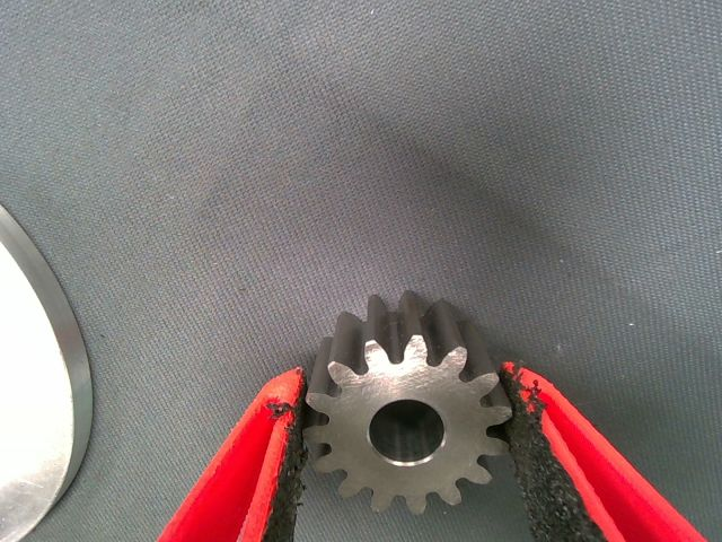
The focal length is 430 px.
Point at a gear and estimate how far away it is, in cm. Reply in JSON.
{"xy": [410, 417], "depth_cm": 9.2}
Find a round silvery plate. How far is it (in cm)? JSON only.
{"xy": [46, 392], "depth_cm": 10.3}
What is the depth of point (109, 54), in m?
0.09
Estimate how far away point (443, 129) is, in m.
0.09
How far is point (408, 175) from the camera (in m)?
0.09
